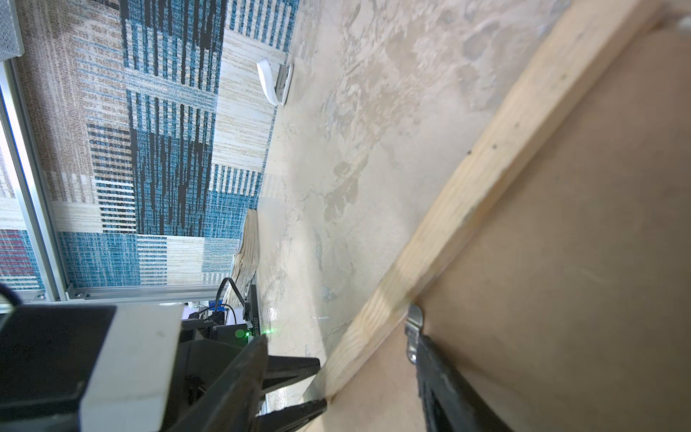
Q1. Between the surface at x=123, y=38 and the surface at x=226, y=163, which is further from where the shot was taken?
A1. The surface at x=226, y=163.

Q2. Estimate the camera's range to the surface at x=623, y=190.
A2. Approx. 0.061 m.

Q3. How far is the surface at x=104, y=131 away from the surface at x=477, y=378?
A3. Approx. 0.650 m.

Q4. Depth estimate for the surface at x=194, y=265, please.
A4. Approx. 0.703 m.

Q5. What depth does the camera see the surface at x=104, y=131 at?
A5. Approx. 0.457 m.

